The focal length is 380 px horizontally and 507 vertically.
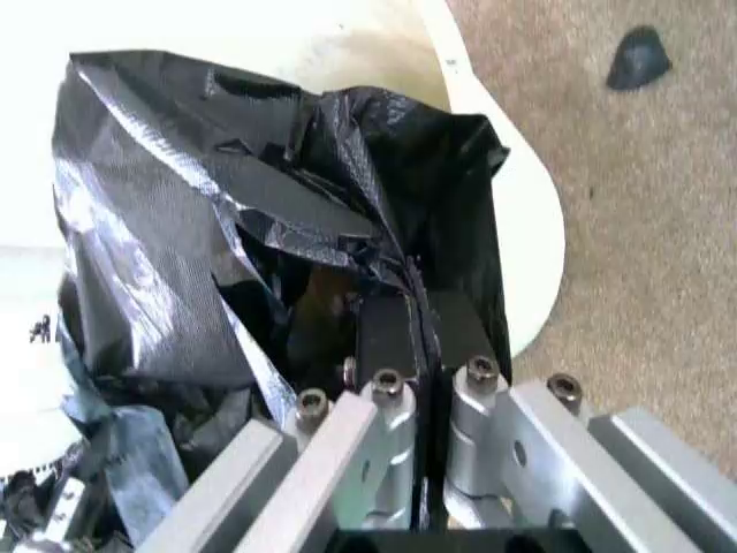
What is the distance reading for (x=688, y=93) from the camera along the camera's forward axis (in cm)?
31.2

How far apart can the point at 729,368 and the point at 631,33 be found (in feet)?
0.75

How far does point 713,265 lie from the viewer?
0.30 metres

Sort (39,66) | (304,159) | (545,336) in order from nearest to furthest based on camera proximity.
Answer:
(304,159)
(545,336)
(39,66)

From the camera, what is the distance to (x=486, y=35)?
1.417ft

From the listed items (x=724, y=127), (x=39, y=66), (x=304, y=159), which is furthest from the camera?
(x=39, y=66)

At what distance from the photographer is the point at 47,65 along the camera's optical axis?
47.9cm

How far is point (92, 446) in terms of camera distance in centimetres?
24.3

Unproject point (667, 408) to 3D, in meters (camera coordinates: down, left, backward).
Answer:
(0.083, -0.261, -0.318)

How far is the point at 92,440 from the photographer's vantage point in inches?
9.56

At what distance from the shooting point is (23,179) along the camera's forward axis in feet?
1.87

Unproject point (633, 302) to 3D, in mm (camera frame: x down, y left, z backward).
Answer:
(15, -245, -336)

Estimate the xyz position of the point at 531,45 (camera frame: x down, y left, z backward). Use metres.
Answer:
(-0.189, -0.180, -0.398)

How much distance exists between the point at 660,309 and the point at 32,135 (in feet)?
2.58

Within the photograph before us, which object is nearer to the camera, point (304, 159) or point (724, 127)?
point (304, 159)

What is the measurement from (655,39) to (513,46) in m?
0.13

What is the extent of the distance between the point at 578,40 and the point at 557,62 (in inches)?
0.87

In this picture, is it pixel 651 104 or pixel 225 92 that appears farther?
pixel 651 104

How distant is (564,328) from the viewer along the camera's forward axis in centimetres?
37.4

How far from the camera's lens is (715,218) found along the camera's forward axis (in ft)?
0.98

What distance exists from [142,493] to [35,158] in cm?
53.5

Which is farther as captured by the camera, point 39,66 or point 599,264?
point 39,66

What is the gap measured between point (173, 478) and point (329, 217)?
195 millimetres
